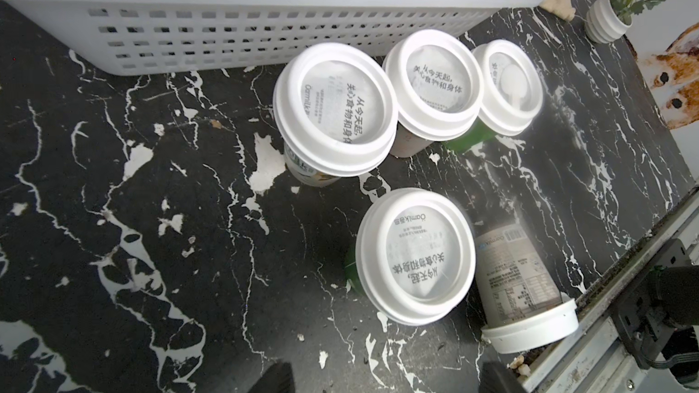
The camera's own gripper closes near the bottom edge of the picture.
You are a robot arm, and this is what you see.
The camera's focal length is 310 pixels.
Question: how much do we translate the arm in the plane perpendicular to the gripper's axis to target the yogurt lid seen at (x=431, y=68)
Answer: right: 1.2 inches, up: 2.8 inches

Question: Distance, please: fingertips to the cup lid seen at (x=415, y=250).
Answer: about 3.3 inches

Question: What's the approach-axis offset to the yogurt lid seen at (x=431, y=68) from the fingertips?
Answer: about 6.7 inches

